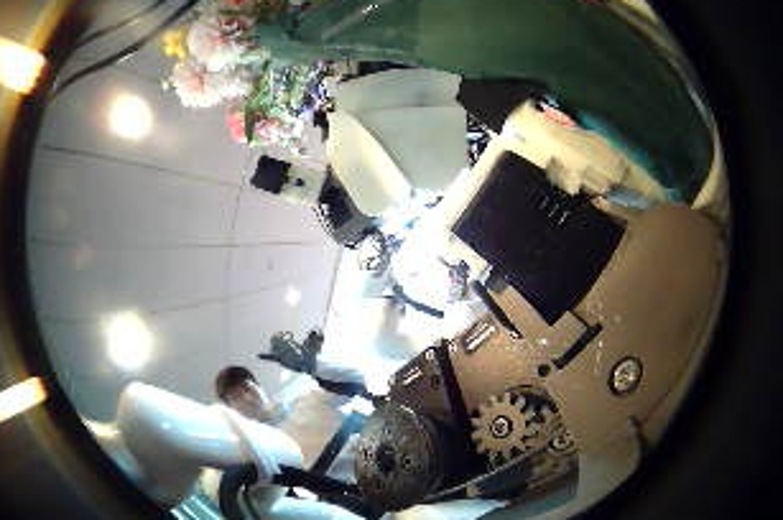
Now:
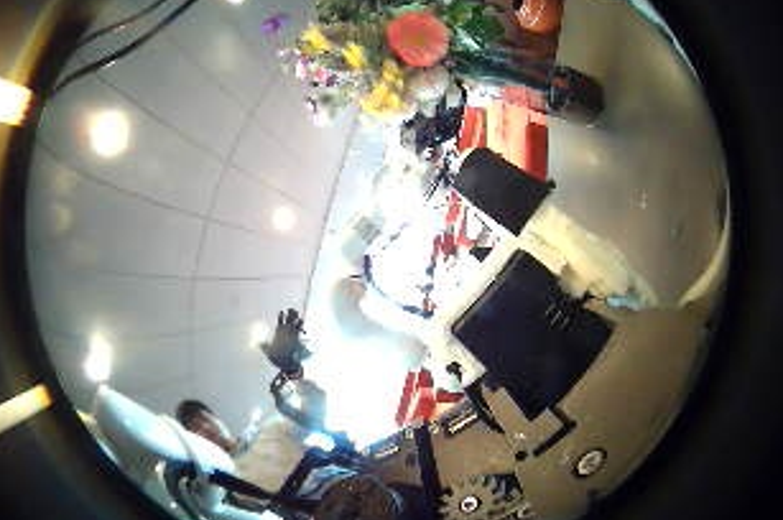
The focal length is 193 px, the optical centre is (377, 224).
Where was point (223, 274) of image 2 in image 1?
[256, 238]
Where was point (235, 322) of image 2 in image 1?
[269, 284]
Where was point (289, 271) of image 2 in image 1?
[320, 233]
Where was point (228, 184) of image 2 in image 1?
[257, 150]
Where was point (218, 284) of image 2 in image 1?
[251, 248]
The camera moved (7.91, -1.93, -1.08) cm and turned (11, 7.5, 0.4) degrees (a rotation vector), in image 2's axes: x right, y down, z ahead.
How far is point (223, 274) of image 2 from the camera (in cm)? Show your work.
In image 1: (256, 238)
Lens distortion: too large to triangulate
Depth by eye ≈ 178.2 cm
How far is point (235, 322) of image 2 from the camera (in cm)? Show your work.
In image 1: (269, 284)
Lens distortion: too large to triangulate
Depth by eye ≈ 197.0 cm
